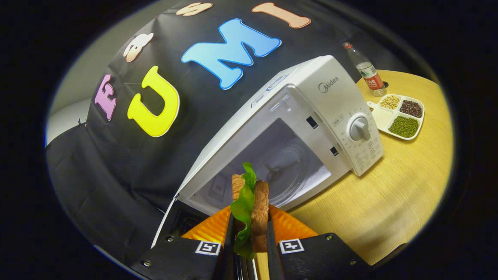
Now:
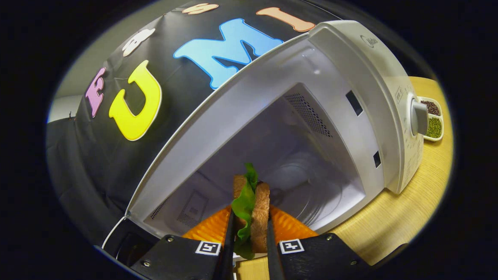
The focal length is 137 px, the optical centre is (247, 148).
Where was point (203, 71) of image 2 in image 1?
[212, 74]
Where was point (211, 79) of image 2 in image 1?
[220, 80]
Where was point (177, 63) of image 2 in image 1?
[186, 67]
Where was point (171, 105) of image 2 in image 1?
[188, 105]
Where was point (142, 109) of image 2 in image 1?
[162, 110]
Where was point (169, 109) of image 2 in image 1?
[187, 108]
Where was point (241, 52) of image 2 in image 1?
[242, 53]
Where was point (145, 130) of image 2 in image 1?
[168, 127]
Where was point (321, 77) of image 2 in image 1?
[291, 112]
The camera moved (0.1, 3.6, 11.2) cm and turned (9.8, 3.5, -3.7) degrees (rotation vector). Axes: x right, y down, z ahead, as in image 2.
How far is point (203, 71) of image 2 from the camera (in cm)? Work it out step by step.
Match in image 1: (212, 74)
Lens distortion: too large to triangulate
Depth by eye ≈ 36.7 cm
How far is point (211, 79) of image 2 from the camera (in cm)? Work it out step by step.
Match in image 1: (220, 80)
Lens distortion: too large to triangulate
Depth by eye ≈ 37.4 cm
